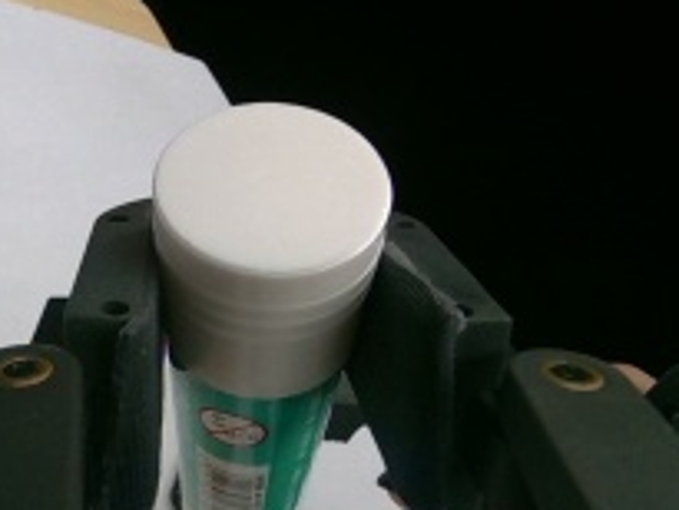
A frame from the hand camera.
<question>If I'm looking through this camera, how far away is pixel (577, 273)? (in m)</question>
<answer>1.067 metres.</answer>
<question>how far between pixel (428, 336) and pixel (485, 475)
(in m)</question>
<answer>~0.016 metres</answer>
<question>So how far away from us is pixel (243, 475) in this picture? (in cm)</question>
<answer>Close to 11.5 centimetres.</answer>
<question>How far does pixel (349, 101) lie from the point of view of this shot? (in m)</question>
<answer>I'd say 1.163 metres.</answer>
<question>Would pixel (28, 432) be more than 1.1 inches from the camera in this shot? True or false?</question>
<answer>True.</answer>
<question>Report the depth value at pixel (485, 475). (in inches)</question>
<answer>It's about 3.1 inches away.</answer>
